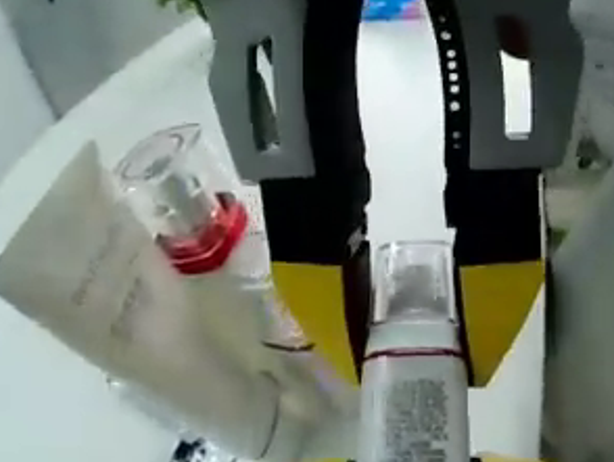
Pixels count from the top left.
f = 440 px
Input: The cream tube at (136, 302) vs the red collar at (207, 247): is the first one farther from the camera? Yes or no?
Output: No.
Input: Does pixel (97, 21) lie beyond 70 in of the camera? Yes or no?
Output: Yes.
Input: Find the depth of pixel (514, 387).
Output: 0.208 m.
